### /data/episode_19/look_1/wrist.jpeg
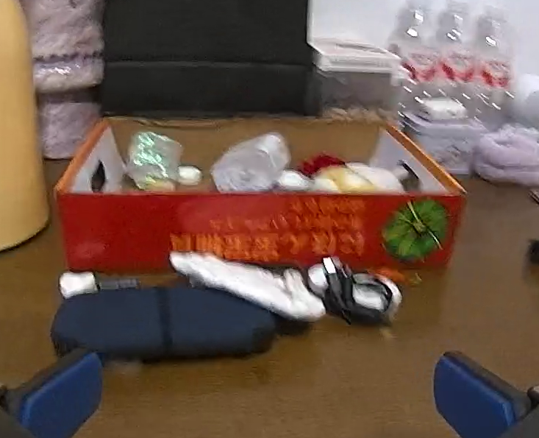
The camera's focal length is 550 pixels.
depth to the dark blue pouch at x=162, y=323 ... 320 millimeters
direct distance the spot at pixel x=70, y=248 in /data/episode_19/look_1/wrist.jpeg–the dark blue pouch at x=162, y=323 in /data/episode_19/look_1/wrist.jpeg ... 136 millimeters
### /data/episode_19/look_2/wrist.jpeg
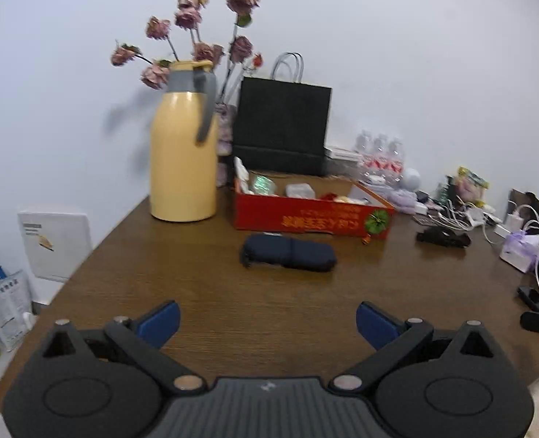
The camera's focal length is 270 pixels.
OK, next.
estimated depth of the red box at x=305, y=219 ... 504 millimeters
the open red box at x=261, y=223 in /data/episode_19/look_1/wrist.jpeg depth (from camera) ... 418 millimeters
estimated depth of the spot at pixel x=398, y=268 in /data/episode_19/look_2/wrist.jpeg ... 424 millimeters
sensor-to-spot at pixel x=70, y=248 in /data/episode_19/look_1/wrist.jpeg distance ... 412 millimeters
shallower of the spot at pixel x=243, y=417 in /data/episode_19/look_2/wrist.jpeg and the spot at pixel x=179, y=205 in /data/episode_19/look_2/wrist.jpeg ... the spot at pixel x=243, y=417 in /data/episode_19/look_2/wrist.jpeg
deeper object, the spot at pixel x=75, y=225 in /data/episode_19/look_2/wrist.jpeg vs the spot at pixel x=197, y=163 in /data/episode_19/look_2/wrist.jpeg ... the spot at pixel x=75, y=225 in /data/episode_19/look_2/wrist.jpeg
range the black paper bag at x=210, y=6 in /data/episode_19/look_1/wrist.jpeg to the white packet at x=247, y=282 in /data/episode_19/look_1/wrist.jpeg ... 392 millimeters
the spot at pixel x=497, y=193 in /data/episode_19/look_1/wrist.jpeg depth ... 623 millimeters
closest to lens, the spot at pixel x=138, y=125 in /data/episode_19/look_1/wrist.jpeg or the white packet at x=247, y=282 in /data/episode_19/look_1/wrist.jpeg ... the white packet at x=247, y=282 in /data/episode_19/look_1/wrist.jpeg
